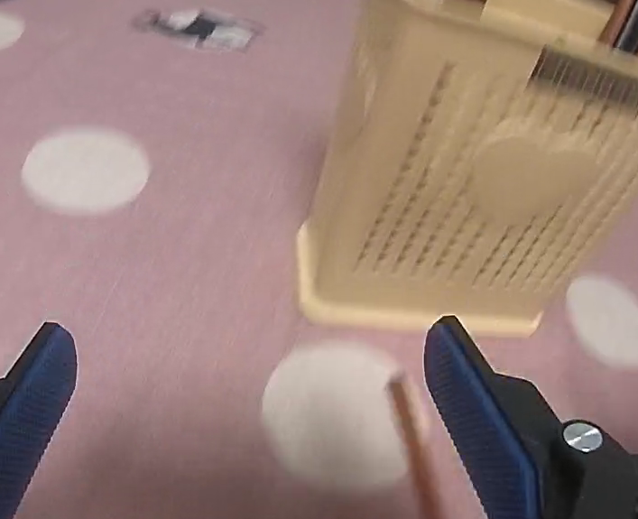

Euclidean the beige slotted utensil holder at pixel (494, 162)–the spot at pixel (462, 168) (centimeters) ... 1.2
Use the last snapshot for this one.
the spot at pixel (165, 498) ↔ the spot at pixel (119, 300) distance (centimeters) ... 9.2
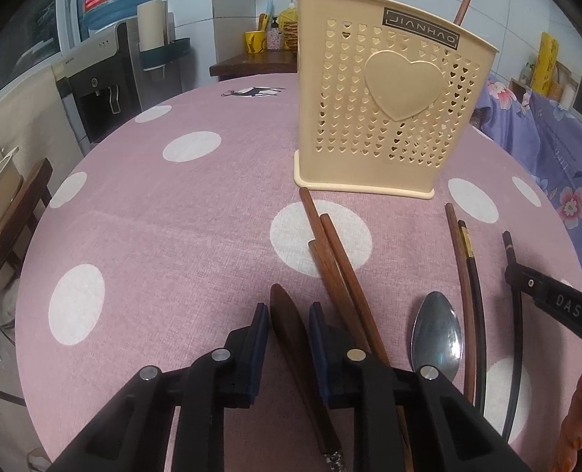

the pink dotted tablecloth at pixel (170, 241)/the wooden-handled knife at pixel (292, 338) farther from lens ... pink dotted tablecloth
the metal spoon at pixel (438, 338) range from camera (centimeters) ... 10.0
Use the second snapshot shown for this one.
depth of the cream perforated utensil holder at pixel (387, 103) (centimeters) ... 13.1
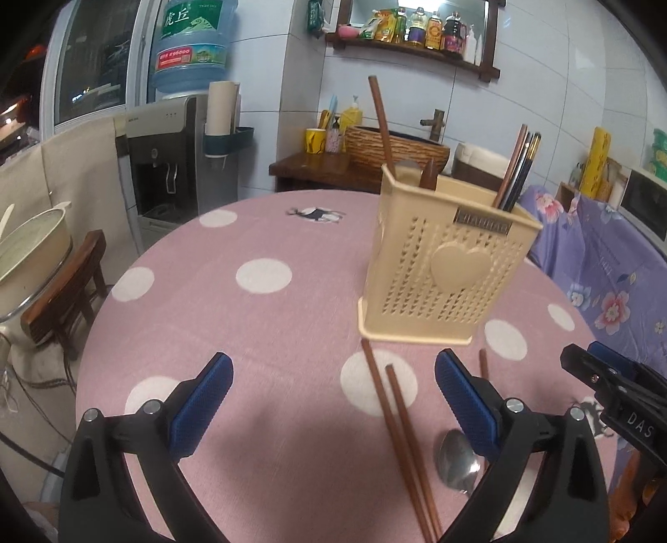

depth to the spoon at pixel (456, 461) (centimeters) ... 13.9
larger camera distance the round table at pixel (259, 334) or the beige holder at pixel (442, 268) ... round table
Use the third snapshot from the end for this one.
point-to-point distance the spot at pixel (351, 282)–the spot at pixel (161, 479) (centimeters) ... 11.3
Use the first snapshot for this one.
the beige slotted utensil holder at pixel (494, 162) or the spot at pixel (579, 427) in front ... spot at pixel (579, 427)
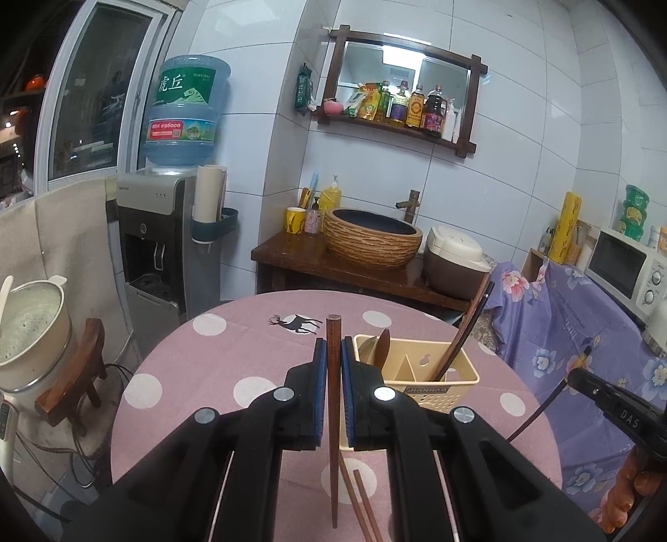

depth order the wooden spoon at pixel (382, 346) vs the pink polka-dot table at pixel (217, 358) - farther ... pink polka-dot table
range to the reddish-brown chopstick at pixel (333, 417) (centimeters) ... 12.5
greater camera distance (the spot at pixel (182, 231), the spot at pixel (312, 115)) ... spot at pixel (312, 115)
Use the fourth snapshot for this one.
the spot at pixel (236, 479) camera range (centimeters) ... 4.3
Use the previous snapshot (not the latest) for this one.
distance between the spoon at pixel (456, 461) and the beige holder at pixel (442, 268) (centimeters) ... 15.5
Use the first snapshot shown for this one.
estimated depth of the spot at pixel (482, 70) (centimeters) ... 16.1
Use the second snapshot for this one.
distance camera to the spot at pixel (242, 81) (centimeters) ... 42.4
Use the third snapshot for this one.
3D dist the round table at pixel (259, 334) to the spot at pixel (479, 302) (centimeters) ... 21.6
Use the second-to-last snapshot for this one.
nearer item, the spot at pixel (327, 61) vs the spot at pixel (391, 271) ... spot at pixel (391, 271)
